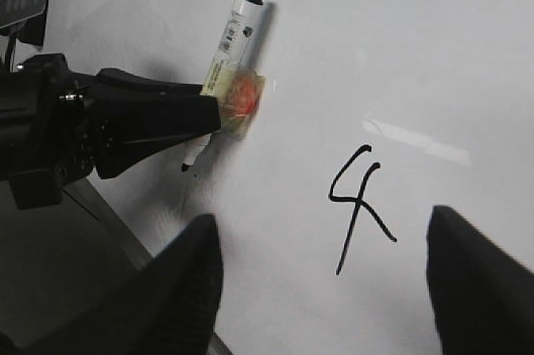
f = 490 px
Operator: Where is the marker left-right relative to the gripper fingers, and how far?
a: 43 millimeters to the left b: 43 millimeters to the right
Robot: a
Operator: In the gripper's camera frame: up or down to point at the marker?
a: up b: down
Robot: a
Operator: What is the projected distance from the fingertips to the marker along the approach direction?
a: 196 millimeters b: 806 millimeters c: 1635 millimeters d: 398 millimeters
Robot: a
Operator: need the TCP aimed at the whiteboard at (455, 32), camera frame up or down?
a: down b: up
Robot: b
Operator: Please report the left/right offset of the whiteboard from the gripper.
a: 58 millimeters to the left b: 58 millimeters to the right
Robot: b
Operator: How far in the gripper's pointing direction does the whiteboard lie beyond the fingertips?
a: 218 millimeters b: 58 millimeters c: 112 millimeters
Robot: c
